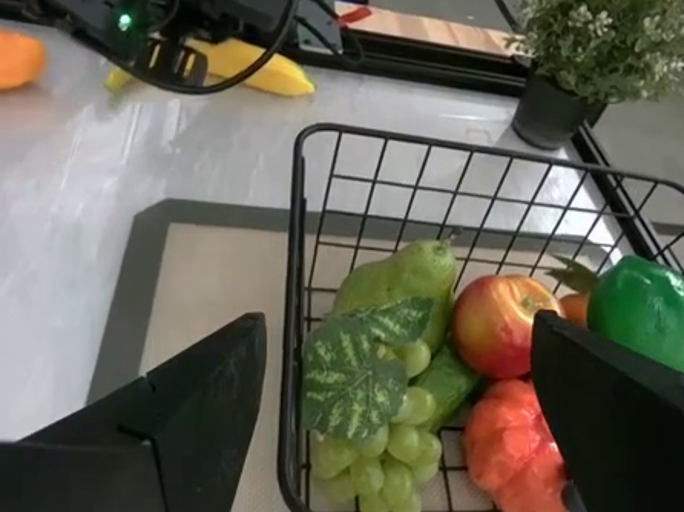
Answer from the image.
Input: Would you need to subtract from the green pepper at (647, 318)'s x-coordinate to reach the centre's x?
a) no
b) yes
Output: b
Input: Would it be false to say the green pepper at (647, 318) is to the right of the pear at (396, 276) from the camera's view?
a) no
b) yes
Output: a
